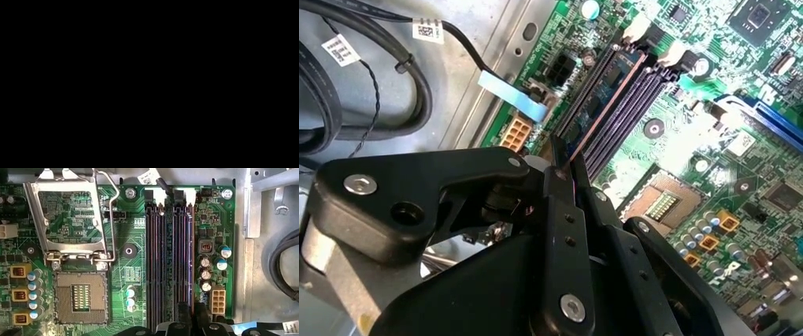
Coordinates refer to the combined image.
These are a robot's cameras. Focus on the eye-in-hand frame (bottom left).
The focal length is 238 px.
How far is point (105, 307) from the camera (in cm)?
18.2
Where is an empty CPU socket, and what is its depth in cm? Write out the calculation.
Location: (80, 297)
Edge pixels: (56, 298), (107, 298)
Size in pixels = 107 − 56 = 51 px
Real size ≈ 3.9 cm
Distance from the camera = focal length × real size / size in pixels = 238 × 3.9 / 51 = 18.2 cm
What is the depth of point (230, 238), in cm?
18.1
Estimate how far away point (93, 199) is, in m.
0.153
